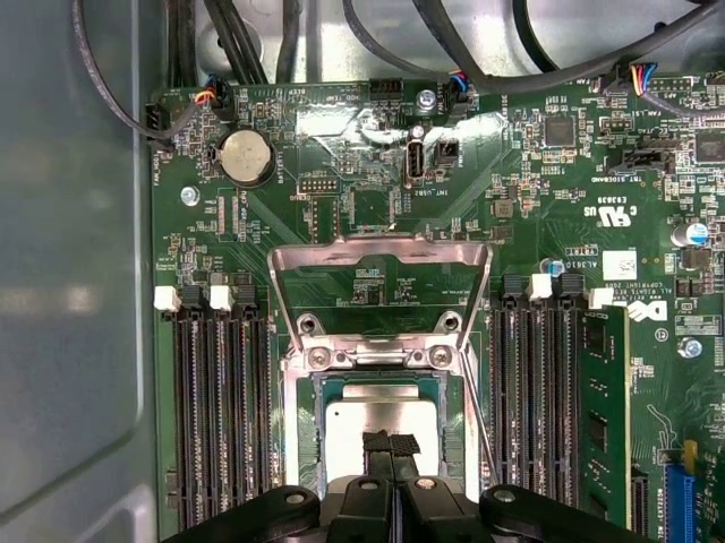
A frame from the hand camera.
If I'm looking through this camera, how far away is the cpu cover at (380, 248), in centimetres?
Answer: 17.5
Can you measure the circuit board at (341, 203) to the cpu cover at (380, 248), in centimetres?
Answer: 2.4
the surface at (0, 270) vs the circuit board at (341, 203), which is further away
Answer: circuit board at (341, 203)
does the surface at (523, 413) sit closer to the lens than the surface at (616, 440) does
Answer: No
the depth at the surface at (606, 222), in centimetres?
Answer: 17.4
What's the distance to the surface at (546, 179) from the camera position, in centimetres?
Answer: 17.4
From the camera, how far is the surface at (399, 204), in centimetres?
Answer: 17.6
